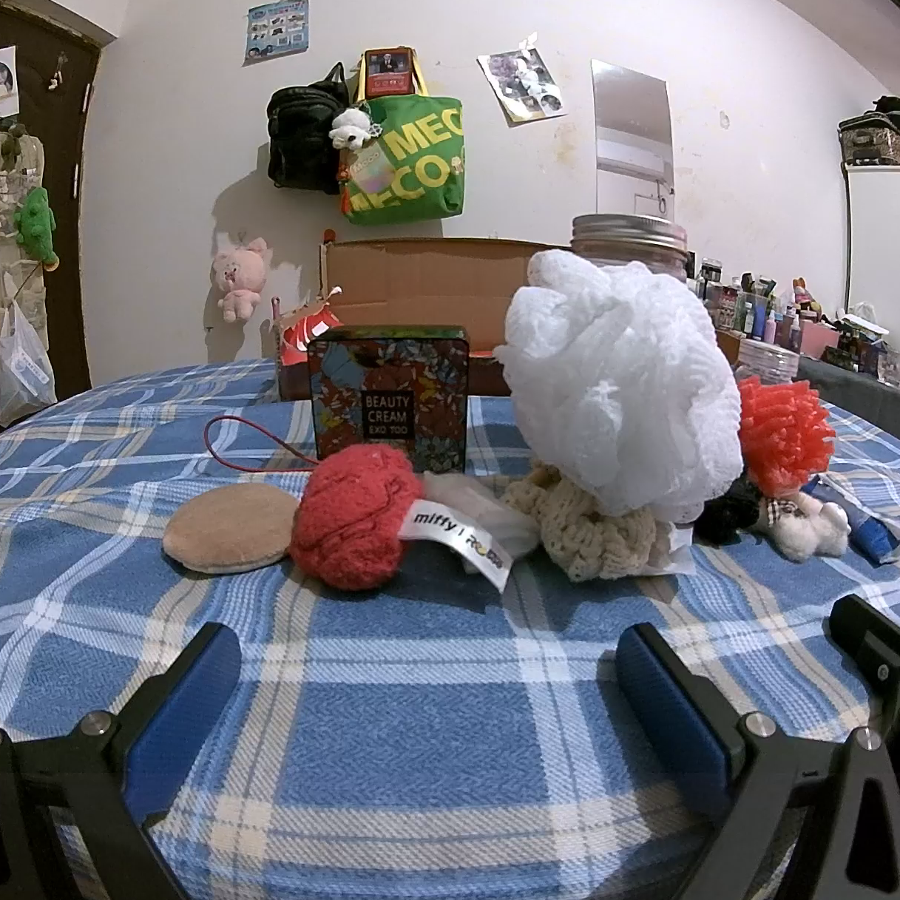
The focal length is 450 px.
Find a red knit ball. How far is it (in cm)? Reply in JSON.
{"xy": [359, 495], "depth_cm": 13.0}
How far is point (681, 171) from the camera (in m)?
1.062
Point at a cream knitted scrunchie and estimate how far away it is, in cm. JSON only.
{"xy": [593, 545], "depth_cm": 12.8}
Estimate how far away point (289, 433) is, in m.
0.259
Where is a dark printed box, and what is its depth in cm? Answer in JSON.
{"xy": [383, 384], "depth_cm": 18.6}
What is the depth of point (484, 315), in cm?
51.2
